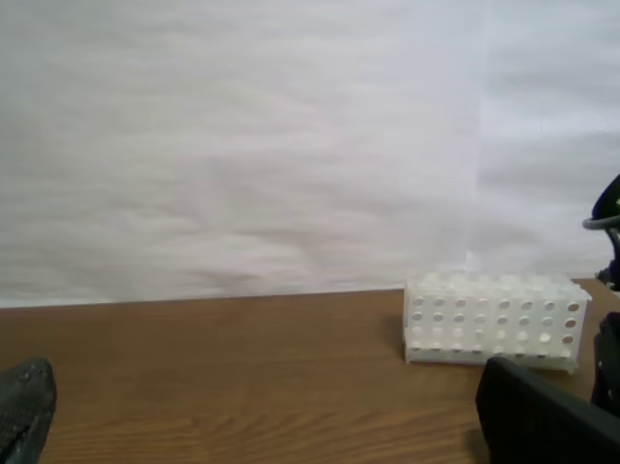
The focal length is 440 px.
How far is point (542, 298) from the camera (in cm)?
46.9
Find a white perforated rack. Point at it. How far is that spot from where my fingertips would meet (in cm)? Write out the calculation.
Where the fingertips would meet: at (263, 384), depth ≈ 9.6 cm
White perforated rack: at (479, 317), depth ≈ 48.6 cm
Forward = object depth - fingertip depth = 48.6 - 9.6 = 39.0 cm
Right of the fingertips ≈ 24.4 cm
Down from the fingertips ≈ 6.9 cm
Distance = √(forward² + right² + down²) = √(39.0² + 24.4² + 6.9²) = 46.5 cm
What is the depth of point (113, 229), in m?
0.671
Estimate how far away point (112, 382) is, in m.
0.503
